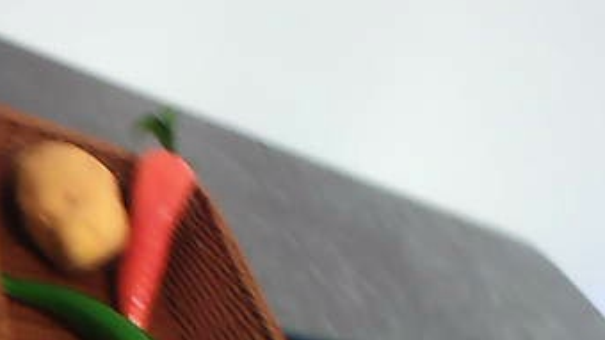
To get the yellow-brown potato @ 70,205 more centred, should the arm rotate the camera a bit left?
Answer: yes
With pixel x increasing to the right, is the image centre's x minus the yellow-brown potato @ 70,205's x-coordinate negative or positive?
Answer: positive
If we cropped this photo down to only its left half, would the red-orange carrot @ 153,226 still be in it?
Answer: yes
